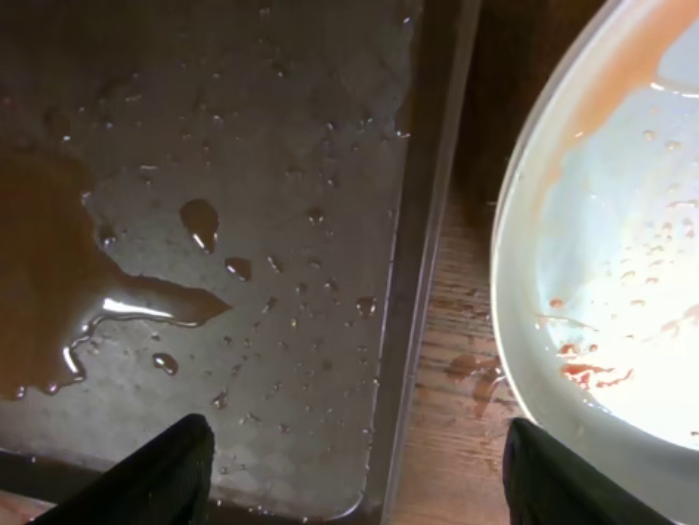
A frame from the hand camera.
**Question:** what's the side-to-side gap from the fingers to the brownish puddle seen at (19,281)
[mm] Answer in a sentence.
**Answer:** It comes to 144 mm to the left.

**Question:** Is the brownish puddle seen at (19,281) beyond where the jaws end up after a 50 mm advance along their pointing direction?
**Answer:** Yes

